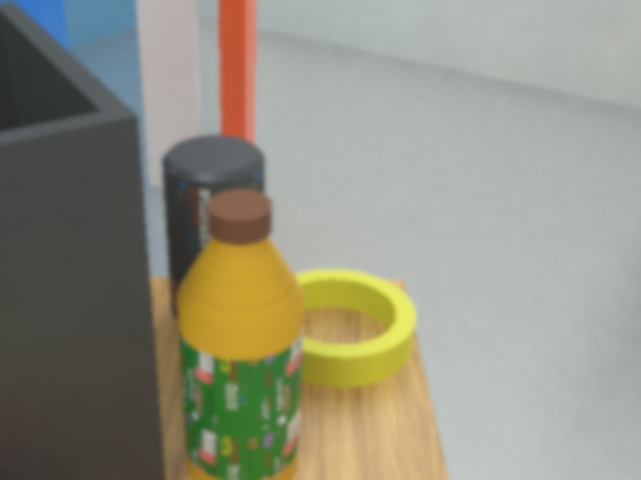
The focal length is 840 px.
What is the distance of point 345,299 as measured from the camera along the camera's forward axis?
60.5cm

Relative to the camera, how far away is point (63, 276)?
345mm

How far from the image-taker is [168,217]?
21.19 inches

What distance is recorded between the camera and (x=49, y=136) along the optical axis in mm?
315

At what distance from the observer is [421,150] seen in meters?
2.70

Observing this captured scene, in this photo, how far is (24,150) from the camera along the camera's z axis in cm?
31.1

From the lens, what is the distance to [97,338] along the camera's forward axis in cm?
36.9

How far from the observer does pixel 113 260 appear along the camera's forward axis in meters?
0.35
